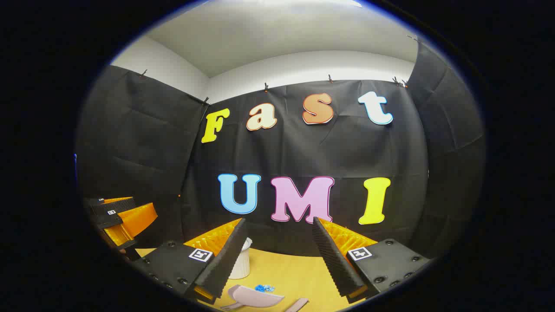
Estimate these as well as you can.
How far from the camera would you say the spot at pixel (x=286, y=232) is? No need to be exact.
73 centimeters
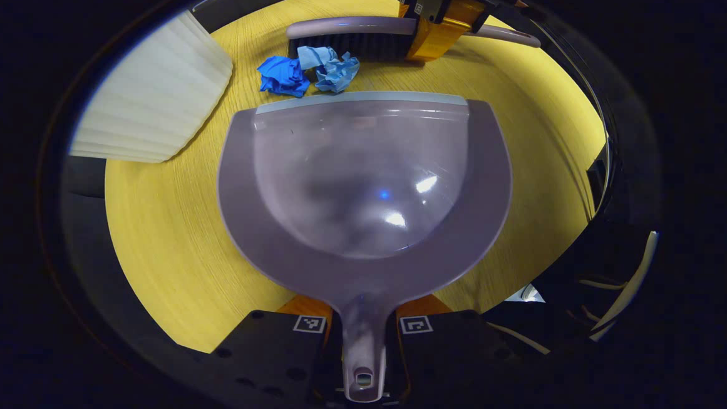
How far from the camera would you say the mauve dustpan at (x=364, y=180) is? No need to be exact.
14 centimeters
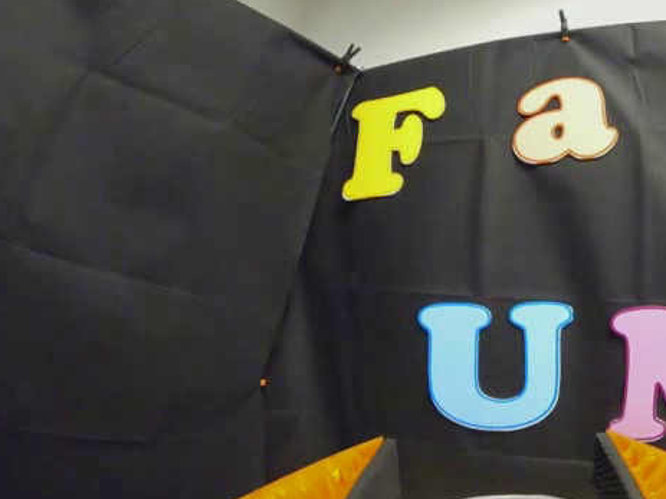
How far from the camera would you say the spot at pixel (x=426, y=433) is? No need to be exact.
87 centimeters
